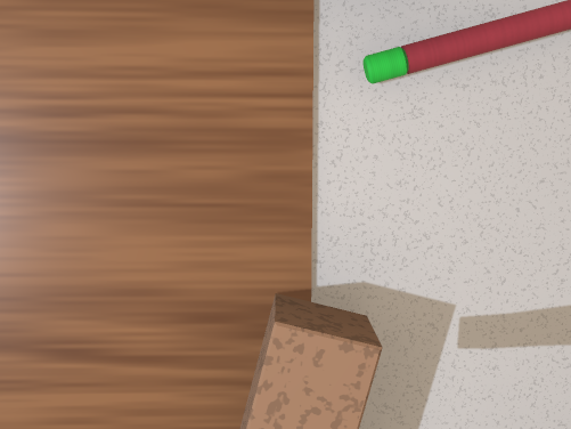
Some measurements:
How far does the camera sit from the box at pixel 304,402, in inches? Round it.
7 in

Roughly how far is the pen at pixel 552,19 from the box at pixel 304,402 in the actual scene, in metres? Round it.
0.14 m

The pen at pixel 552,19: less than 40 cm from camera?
yes

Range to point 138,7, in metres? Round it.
0.19 m

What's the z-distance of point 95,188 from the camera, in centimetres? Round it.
20 cm

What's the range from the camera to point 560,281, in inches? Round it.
8 in

